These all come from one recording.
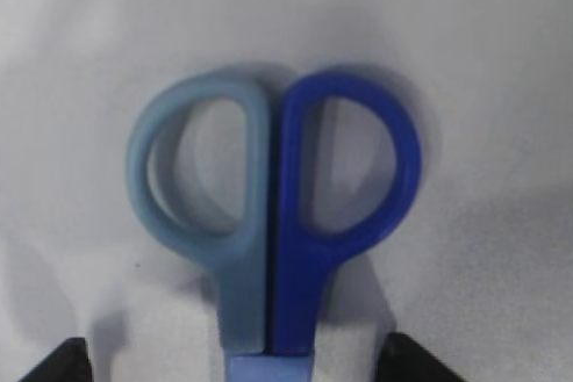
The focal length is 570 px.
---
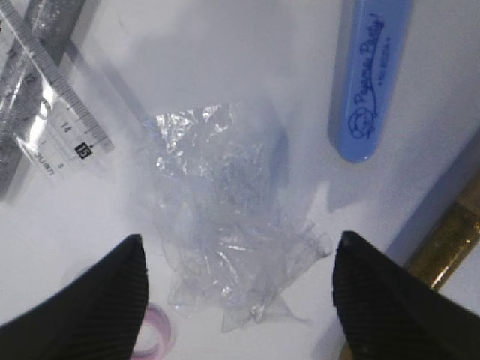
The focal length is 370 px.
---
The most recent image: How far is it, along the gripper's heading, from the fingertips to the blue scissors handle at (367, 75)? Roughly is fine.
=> 31 mm
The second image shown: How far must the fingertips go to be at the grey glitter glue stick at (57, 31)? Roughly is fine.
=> 97 mm
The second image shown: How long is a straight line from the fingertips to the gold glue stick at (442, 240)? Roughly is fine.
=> 82 mm
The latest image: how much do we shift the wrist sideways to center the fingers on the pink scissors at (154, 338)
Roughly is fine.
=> left by 39 mm
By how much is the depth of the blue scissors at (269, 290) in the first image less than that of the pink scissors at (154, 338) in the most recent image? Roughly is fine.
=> 61 mm
